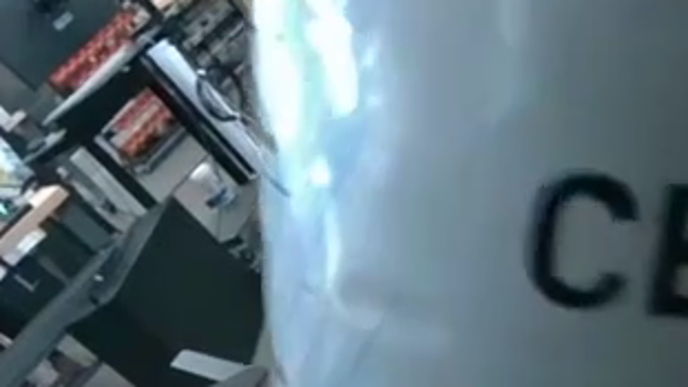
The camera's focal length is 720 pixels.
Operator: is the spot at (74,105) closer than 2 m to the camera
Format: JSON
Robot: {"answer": false}
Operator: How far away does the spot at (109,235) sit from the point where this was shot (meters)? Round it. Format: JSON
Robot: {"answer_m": 2.87}
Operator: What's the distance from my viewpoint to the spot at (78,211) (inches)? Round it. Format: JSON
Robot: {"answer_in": 111}
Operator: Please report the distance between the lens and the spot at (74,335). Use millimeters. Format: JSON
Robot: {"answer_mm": 2292}
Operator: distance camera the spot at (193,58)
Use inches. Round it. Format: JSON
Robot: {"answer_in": 142}
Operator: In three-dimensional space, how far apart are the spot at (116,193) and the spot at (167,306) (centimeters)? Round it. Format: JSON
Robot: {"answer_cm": 132}
